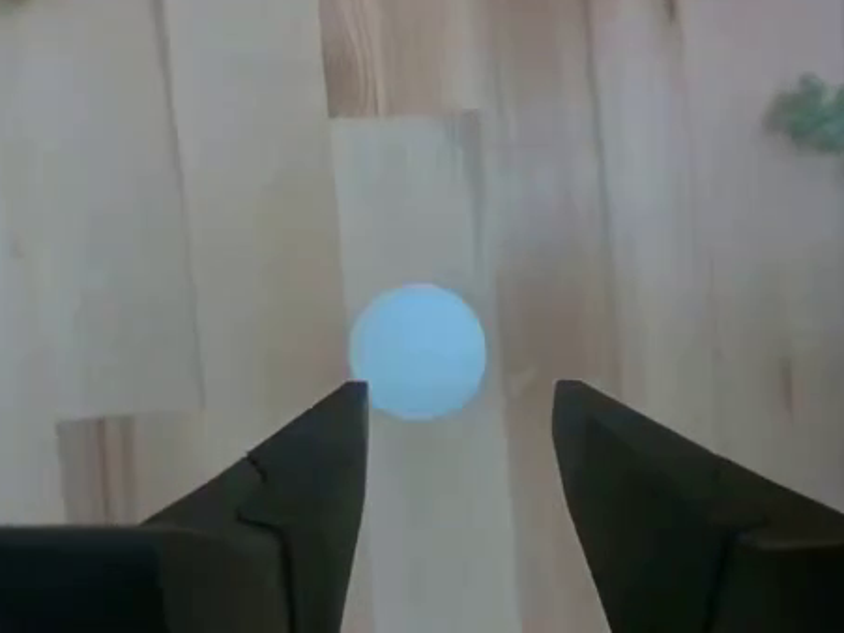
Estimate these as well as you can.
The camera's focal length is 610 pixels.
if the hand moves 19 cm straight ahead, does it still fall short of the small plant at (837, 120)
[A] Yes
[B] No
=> B
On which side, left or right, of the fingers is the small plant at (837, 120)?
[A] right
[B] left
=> A
